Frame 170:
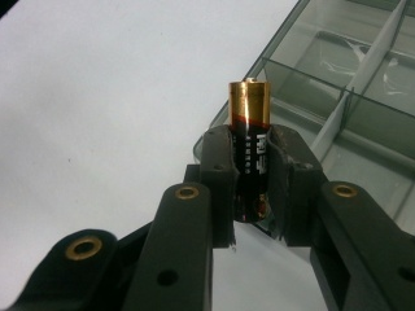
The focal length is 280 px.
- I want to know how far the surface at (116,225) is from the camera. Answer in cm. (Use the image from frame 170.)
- Its depth is about 18.8 centimetres.
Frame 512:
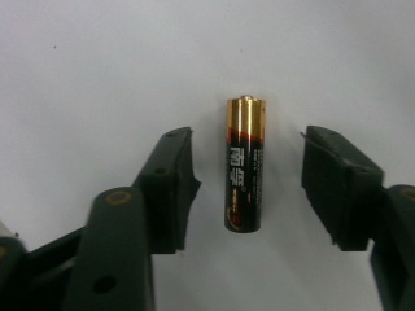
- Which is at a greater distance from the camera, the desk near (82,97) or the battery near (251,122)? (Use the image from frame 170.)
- That would be the desk.
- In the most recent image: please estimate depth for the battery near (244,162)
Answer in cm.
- Maybe 10.1 centimetres.
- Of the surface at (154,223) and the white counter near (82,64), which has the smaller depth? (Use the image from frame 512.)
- I'd say the surface at (154,223).
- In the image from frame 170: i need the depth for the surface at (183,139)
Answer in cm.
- The depth is 19.5 centimetres.
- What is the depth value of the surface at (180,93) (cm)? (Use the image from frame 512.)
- 11.3 centimetres, roughly.
